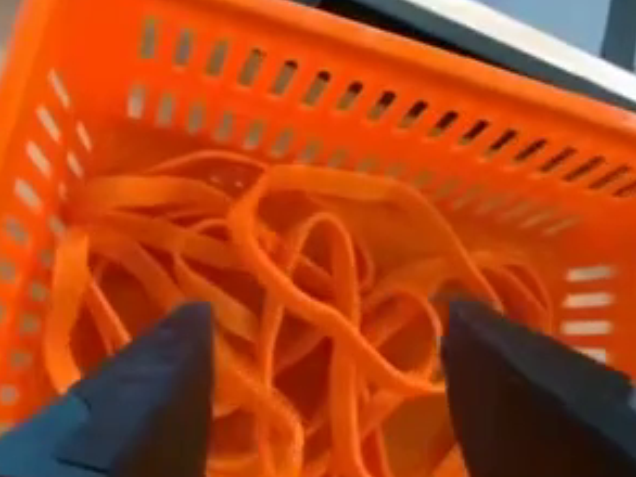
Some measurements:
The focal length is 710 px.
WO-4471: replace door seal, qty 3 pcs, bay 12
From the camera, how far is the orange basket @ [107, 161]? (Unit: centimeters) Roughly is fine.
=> About 16 centimetres from the camera.
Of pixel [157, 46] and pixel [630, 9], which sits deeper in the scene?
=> Probably pixel [630, 9].
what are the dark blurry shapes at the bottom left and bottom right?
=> They look like the gripper's own fingers, out of focus.
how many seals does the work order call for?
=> 3 pcs
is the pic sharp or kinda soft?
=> Soft and a bit blurry
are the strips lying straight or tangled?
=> They're loosely tangled and looped over each other.
